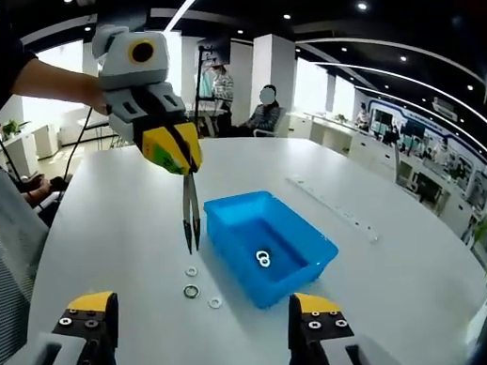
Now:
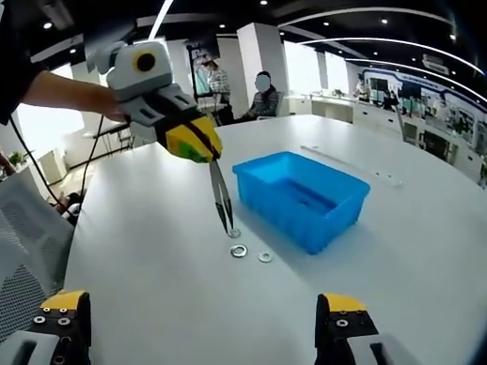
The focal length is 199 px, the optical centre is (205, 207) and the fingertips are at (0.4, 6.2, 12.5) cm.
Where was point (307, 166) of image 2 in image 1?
[282, 212]
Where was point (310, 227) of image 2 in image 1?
[261, 288]
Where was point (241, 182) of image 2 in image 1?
[209, 218]
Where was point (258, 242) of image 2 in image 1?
[211, 285]
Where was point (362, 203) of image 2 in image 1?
[325, 266]
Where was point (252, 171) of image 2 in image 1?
[222, 209]
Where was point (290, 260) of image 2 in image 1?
[237, 310]
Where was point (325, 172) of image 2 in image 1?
[298, 223]
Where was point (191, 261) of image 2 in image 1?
[146, 291]
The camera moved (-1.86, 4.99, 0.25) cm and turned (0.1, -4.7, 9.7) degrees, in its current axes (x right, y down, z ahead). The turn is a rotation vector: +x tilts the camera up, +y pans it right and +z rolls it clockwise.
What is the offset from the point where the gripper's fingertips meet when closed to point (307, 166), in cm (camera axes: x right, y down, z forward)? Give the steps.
Match in image 1: (282, 212)
Lens distortion: too large to triangulate
Depth by eye ≈ 28.2 cm
Right of the camera ≈ 16.3 cm
Down from the camera ≈ -6.5 cm
Offset = (right, down, depth) - fingertips = (16.3, -6.5, 28.2) - (0.4, 6.2, 12.5) = (15.9, -12.7, 15.7) cm
Between the fingers? no
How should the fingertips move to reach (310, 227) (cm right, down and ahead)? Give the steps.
Match in image 1: (261, 288)
Lens distortion: too large to triangulate
Depth by eye ≈ 17.7 cm
Right of the camera ≈ 10.5 cm
Down from the camera ≈ 2.0 cm
Offset = (right, down, depth) - fingertips = (10.5, 2.0, 17.7) - (0.4, 6.2, 12.5) = (10.1, -4.2, 5.2) cm
Between the fingers? no
